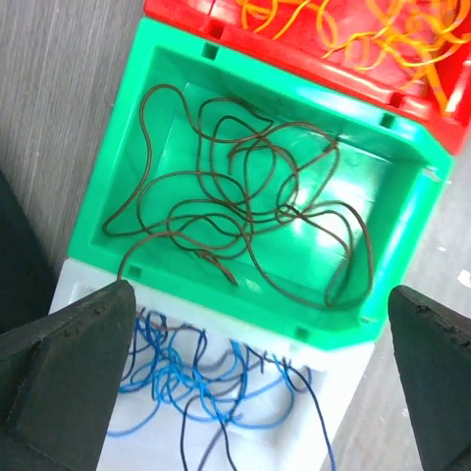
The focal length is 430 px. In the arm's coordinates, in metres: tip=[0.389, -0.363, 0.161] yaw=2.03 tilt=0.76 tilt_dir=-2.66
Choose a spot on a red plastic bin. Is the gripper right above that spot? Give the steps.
Red plastic bin: pixel (207, 19)
Where the gripper would land: (267, 242)
Offset right in the picture ~ -0.025 m
Offset up in the picture ~ 0.112 m
Picture right, in the arm's axes = (cos(yaw), sin(yaw)) = (cos(2.03), sin(2.03)) = (-0.443, 0.896)
Picture up, in the arm's axes = (-sin(yaw), cos(yaw)) = (-0.896, -0.443)
Move = offset right * picture right + offset up * picture up = -0.025 * (-0.443, 0.896) + 0.112 * (-0.896, -0.443) = (-0.089, -0.072) m
Target = tip + move = (0.389, -0.363) + (-0.089, -0.072) = (0.300, -0.435) m
Length of the move = sqrt((-0.089)**2 + (-0.072)**2) = 0.114 m
Lined up (within 0.02 m)? 0.114 >= 0.02, so no
